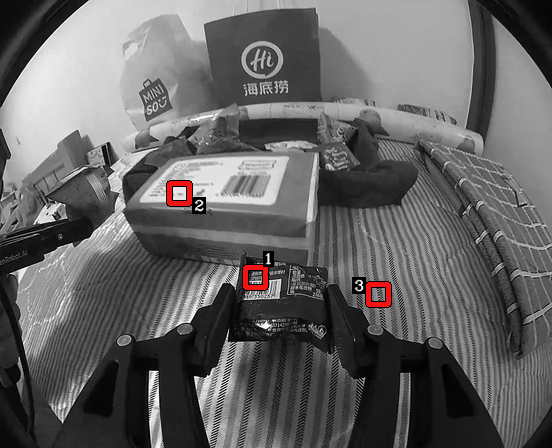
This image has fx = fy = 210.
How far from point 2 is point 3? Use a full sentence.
Between point 3 and point 2, the distance is 16.2 cm.
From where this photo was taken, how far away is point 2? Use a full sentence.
The depth of point 2 is 14.2 cm.
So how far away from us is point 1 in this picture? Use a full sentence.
Point 1 appears at a camera distance of 11.4 cm.
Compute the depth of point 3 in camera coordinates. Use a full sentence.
In this image, the depth of point 3 is roughly 13.7 cm.
